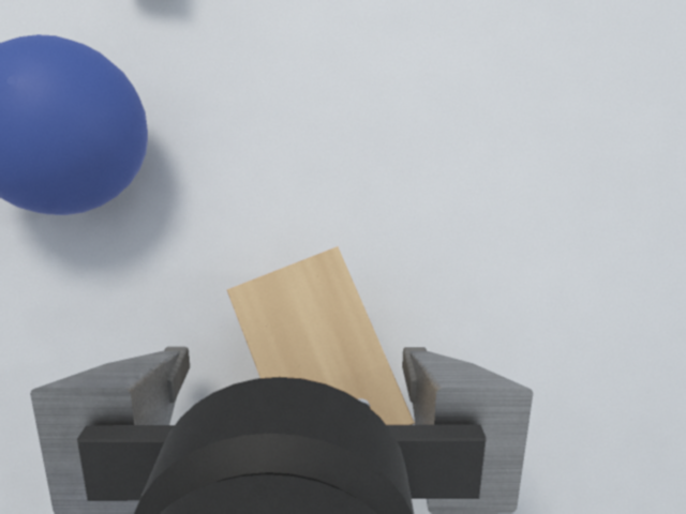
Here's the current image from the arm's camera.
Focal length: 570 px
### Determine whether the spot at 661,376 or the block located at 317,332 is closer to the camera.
block located at 317,332

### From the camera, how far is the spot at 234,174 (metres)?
0.216

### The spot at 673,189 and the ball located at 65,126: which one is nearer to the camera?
ball located at 65,126

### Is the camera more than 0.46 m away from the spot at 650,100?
No.

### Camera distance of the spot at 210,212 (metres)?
0.212

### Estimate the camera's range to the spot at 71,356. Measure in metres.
0.197

